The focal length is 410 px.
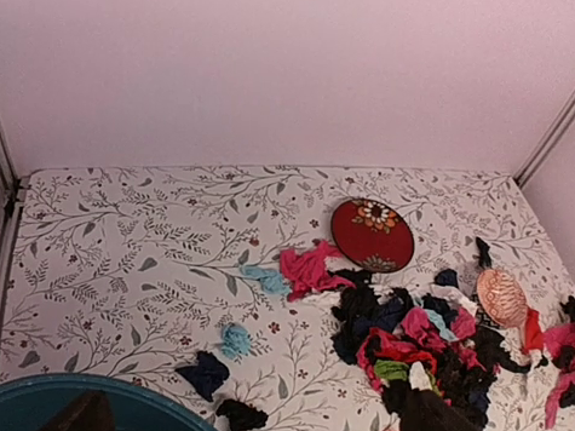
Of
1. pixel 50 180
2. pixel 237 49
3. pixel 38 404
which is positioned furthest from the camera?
pixel 50 180

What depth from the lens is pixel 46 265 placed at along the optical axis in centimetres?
54.3

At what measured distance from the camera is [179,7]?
0.499 metres

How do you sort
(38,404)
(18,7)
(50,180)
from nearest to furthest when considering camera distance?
(38,404), (18,7), (50,180)

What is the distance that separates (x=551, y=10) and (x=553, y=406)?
2.339ft

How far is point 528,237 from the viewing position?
0.839 meters

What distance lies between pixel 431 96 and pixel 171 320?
0.600 meters

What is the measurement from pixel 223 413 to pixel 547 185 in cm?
93.6

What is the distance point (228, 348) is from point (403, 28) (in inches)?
21.72

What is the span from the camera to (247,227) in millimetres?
681

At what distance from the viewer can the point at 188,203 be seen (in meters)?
0.682

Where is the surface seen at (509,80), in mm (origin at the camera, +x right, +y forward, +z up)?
(456, 731, 270)

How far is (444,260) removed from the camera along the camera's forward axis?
28.95 inches

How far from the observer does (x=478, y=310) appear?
2.070 feet

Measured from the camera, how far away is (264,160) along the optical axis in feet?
2.533

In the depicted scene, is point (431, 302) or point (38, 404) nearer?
point (38, 404)

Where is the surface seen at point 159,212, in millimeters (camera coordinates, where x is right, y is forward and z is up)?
(-211, 656, 5)

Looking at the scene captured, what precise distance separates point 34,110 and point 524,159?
1103mm

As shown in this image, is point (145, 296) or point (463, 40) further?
point (463, 40)

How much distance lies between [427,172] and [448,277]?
0.286 meters

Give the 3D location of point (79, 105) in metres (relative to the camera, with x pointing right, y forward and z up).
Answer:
(-0.326, 0.577, 0.173)

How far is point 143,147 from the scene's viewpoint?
67.9 cm
